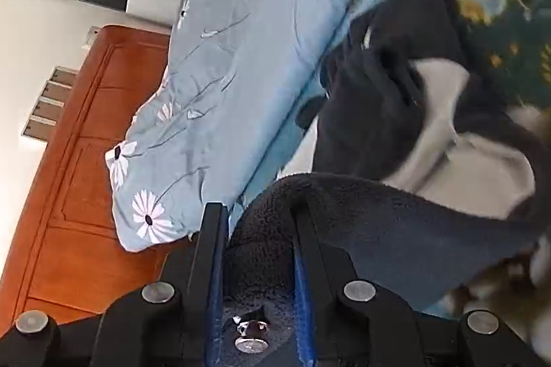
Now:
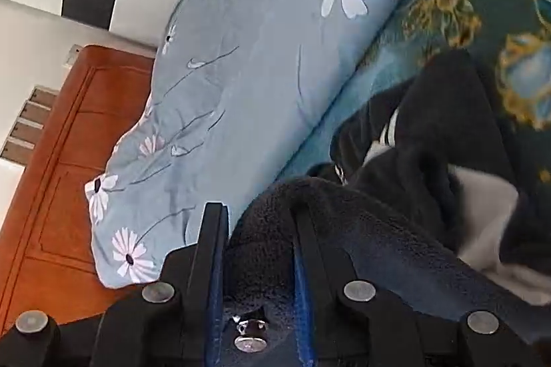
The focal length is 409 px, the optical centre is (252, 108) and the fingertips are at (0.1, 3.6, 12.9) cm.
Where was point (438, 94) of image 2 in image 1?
[403, 7]
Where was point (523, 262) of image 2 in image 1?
[475, 130]
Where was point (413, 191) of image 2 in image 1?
[377, 80]
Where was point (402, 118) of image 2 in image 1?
[375, 33]
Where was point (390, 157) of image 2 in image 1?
[358, 54]
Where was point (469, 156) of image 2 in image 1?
[426, 50]
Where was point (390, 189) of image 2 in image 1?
[360, 86]
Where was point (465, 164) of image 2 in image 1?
[423, 57]
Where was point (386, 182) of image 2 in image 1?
[357, 81]
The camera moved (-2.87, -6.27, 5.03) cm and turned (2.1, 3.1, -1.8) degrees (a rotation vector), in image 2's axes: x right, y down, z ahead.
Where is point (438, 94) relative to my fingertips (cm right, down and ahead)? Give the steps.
Match in image 1: (403, 7)
Lens distortion: too large to triangulate
Depth by eye ≈ 29.3 cm
Right of the camera ≈ 14.4 cm
Down from the camera ≈ -1.0 cm
Offset = (right, down, depth) - fingertips = (14.4, -1.0, 29.3) - (0.1, 3.6, 12.9) = (14.3, -4.6, 16.4) cm
Between the fingers? no
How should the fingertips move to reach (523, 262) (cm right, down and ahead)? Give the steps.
Match in image 1: (475, 130)
Lens distortion: too large to triangulate
Depth by eye ≈ 18.1 cm
Right of the camera ≈ 15.3 cm
Down from the camera ≈ 8.7 cm
Offset = (right, down, depth) - fingertips = (15.3, 8.7, 18.1) - (0.1, 3.6, 12.9) = (15.2, 5.1, 5.2) cm
Between the fingers? no
